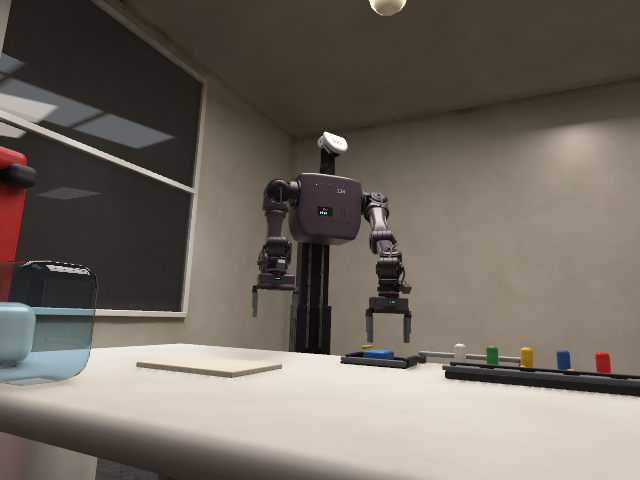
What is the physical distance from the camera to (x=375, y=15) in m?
2.964

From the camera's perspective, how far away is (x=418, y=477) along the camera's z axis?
33.1 cm

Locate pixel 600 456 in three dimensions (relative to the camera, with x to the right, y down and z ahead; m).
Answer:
(0.266, 0.205, 0.393)

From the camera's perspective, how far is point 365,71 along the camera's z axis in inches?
143.31

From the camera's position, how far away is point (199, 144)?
3.502 metres

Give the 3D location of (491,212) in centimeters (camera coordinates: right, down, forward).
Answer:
(162.1, -26.0, 391.9)

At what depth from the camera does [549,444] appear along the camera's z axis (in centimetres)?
42.7

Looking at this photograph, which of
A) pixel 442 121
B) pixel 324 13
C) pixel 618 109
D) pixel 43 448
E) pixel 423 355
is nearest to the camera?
pixel 423 355

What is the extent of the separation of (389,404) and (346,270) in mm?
3865

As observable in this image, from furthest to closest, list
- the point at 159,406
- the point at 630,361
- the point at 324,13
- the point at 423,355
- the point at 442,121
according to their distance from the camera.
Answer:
the point at 442,121
the point at 630,361
the point at 324,13
the point at 423,355
the point at 159,406

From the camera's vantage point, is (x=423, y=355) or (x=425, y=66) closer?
(x=423, y=355)

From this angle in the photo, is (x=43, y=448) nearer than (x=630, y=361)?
Yes

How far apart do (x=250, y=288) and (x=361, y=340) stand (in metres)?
1.250

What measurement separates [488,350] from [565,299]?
2.975m

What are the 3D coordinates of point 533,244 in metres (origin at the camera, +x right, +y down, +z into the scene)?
(1.912, 0.040, 3.715)

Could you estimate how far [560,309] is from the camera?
3535 mm

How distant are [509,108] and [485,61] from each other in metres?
0.765

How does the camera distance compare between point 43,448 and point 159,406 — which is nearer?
point 159,406

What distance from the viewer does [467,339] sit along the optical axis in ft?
12.509

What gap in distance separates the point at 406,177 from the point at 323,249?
271.6 centimetres

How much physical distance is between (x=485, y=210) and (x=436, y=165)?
67.9 centimetres

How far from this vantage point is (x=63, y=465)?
1.508 metres

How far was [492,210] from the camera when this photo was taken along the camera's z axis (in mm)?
3918
